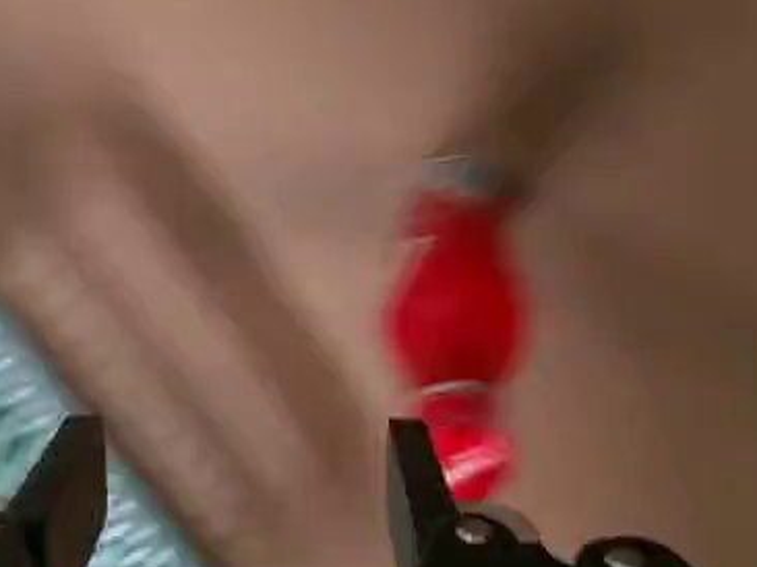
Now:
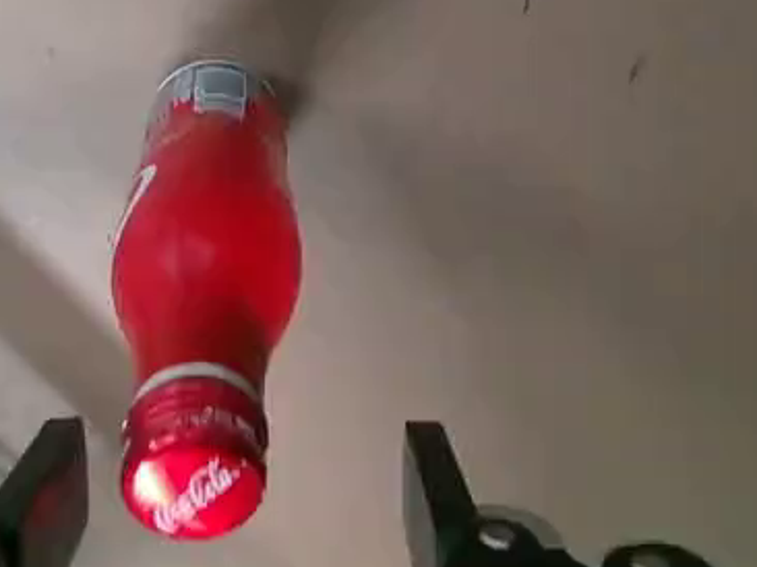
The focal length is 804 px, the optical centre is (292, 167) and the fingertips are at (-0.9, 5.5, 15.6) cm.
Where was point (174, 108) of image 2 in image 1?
[434, 194]
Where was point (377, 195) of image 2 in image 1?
[593, 284]
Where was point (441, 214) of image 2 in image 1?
[649, 307]
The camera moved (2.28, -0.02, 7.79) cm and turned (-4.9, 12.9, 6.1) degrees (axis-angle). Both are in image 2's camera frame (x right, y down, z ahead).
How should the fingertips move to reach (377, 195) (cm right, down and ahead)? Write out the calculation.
Same point in image 1: (593, 284)
Lens distortion: small
Corrected for the turn = (593, 284) rotated by (4.9, -12.9, -6.1) degrees = (405, 189)
Disparity in x = 405 - 377 = 28 px
Pixels from centre = 405 - 292 = 113 px
Depth = (focal length · move right - pixels from centre · move ahead) / disparity = (804 · 2.28 - 113 · 7.79) / 28 = (1833.12 - 880.27) / 28 = 952.85 / 28 = 34.0 cm
Right of the camera = (x - centre x) · depth / focal length = (377 - 292) · 34.0 / 804 = 3.6 cm
Down from the camera = (y - centre y) · depth / focal length = (195 - 167) · 34.0 / 804 = 1.2 cm
From the fingertips = (right, down, depth) - fingertips = (3.6, 1.2, 34.0) - (-0.9, 5.5, 15.6) = (4.5, -4.3, 18.4) cm
Between the fingers? no
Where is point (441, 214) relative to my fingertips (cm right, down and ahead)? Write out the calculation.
Same point in image 1: (649, 307)
Lens distortion: small, but the parallax is too slight for a reliable depth
Estimated depth ≈ 34.1 cm
Right of the camera = (x - centre x) · depth / focal length = (441 - 292) · 34.1 / 804 = 6.3 cm
Down from the camera = (y - centre y) · depth / focal length = (214 - 167) · 34.1 / 804 = 2.0 cm
From the fingertips = (right, down, depth) - fingertips = (6.3, 2.0, 34.1) - (-0.9, 5.5, 15.6) = (7.2, -3.5, 18.5) cm
Between the fingers? no
